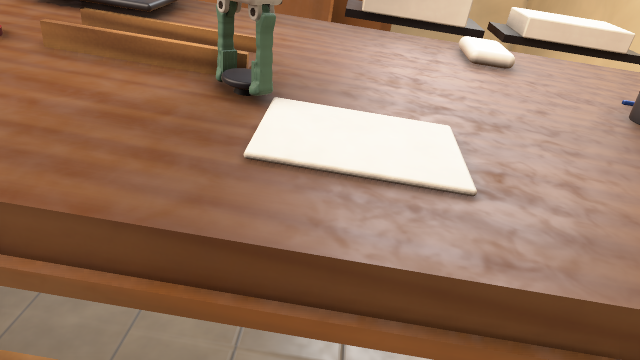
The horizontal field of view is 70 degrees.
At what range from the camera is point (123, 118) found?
1.527ft

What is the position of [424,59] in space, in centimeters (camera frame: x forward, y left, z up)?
(86.8, -19.9, 22.9)

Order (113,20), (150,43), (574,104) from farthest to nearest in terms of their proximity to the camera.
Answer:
(574,104)
(113,20)
(150,43)

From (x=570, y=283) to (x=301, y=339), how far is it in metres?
1.09

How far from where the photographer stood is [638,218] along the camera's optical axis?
0.43 m

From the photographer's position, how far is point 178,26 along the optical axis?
2.271 feet

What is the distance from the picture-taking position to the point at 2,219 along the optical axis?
33.0 centimetres

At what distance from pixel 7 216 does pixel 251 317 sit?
0.19 meters

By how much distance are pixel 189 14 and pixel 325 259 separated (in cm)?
76.6

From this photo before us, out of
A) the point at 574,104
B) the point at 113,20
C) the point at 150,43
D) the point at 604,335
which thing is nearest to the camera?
the point at 604,335

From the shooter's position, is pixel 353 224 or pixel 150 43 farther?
pixel 150 43

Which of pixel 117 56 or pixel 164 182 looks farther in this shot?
pixel 117 56

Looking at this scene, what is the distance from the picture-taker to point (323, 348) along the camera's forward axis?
4.274ft

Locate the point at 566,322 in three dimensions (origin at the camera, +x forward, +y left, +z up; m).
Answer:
(0.329, -0.178, -0.103)

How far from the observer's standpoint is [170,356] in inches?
47.67

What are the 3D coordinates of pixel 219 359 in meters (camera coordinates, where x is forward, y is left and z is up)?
(1.224, 0.269, -0.481)

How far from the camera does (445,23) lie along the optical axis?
112.4 centimetres

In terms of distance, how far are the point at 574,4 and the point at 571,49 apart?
2.00 meters

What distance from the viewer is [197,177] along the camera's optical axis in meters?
0.39

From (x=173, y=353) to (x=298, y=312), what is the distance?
102.6cm

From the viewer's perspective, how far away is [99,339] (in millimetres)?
1226

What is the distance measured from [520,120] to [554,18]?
0.67 m
